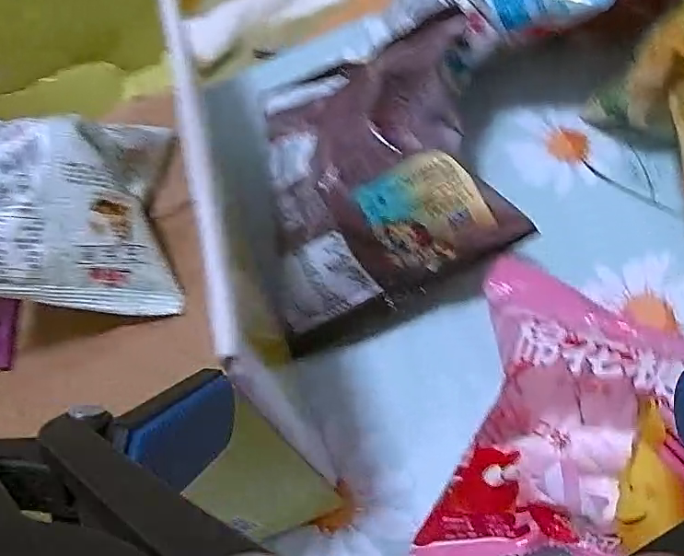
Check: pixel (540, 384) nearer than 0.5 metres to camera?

yes

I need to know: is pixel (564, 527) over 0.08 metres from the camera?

yes

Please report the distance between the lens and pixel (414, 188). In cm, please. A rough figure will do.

approximately 26 centimetres

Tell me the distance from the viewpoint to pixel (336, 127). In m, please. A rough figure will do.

approximately 0.27 metres

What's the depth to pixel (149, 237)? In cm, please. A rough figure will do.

approximately 32 centimetres

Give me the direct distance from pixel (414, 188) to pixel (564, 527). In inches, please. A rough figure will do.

approximately 5 inches

